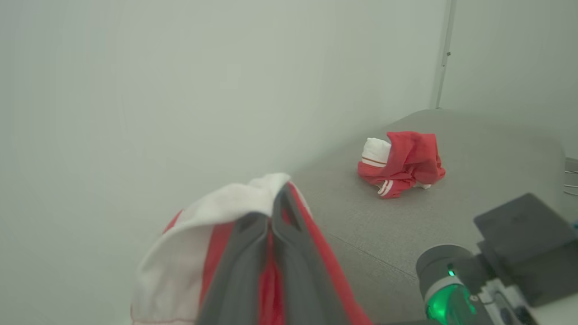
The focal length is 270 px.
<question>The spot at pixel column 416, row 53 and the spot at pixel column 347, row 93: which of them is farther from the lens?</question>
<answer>The spot at pixel column 416, row 53 is the farther one.</answer>
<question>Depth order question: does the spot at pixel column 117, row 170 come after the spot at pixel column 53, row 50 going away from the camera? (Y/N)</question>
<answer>Y</answer>
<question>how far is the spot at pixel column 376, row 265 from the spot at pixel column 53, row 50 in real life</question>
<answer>Estimated: 0.630 metres.</answer>
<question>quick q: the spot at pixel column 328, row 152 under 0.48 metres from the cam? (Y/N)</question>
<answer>N</answer>
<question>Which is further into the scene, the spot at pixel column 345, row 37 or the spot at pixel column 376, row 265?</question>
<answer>Looks like the spot at pixel column 345, row 37.</answer>
